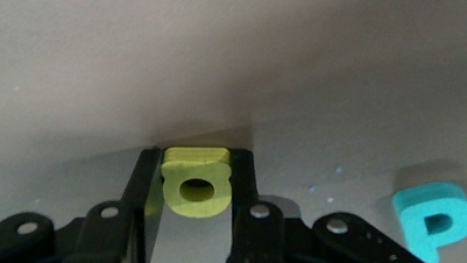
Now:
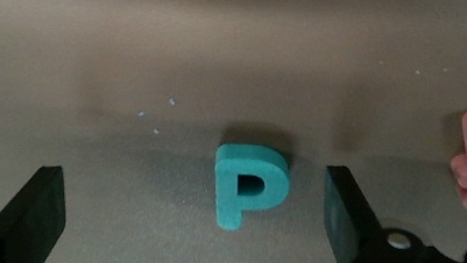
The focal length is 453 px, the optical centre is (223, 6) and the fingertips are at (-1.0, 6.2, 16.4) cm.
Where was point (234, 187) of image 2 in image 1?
[423, 229]
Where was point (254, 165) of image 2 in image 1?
[437, 205]
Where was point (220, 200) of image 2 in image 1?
[413, 245]
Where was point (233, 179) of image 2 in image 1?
[420, 223]
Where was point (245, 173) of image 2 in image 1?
[430, 215]
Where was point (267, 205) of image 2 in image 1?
[460, 236]
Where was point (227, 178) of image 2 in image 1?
[414, 224]
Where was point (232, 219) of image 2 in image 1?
[429, 258]
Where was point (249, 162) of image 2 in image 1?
[431, 203]
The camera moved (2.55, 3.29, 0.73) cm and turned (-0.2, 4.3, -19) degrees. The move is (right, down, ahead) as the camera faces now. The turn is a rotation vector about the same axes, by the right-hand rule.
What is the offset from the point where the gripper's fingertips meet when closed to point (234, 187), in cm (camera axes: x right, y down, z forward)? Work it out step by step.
Same point in image 1: (423, 229)
Lens distortion: small
With the camera's turn undone = (423, 229) rotated by (0.2, -4.3, 19) degrees = (304, 268)
Disparity in y = 268 - 187 = 81 px
Pixels from centre = 268 - 6 = 262 px
Depth = (focal length * move down - pixels from centre * move ahead) / disparity = (453 * 3.29 - 262 * 0.73) / 81 = (1490.37 - 191.26) / 81 = 1299.11 / 81 = 16.0 cm
Right of the camera = (x - centre x) * depth / focal length = (234 - 223) * 16.0 / 453 = 0.4 cm
Down from the camera = (y - centre y) * depth / focal length = (187 - 6) * 16.0 / 453 = 6.4 cm
Offset = (right, down, depth) - fingertips = (0.4, 6.4, 16.0) - (-1.0, 6.2, 16.4) = (1.4, 0.2, -0.4) cm
Would the fingertips close on that exact spot? yes
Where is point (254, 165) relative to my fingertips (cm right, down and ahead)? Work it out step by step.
Same point in image 1: (437, 205)
Lens distortion: small
With the camera's turn undone = (437, 205) rotated by (0.2, -4.3, 19) degrees = (324, 250)
Disparity in y = 250 - 165 = 85 px
Pixels from centre = 250 - 6 = 244 px
Depth = (focal length * move down - pixels from centre * move ahead) / disparity = (453 * 3.29 - 244 * 0.73) / 85 = (1490.37 - 178.12) / 85 = 1312.25 / 85 = 15.4 cm
Right of the camera = (x - centre x) * depth / focal length = (254 - 223) * 15.4 / 453 = 1.1 cm
Down from the camera = (y - centre y) * depth / focal length = (165 - 6) * 15.4 / 453 = 5.4 cm
Offset = (right, down, depth) - fingertips = (1.1, 5.4, 15.4) - (-1.0, 6.2, 16.4) = (2.1, -0.8, -1.0) cm
Would the fingertips close on that exact spot? maybe
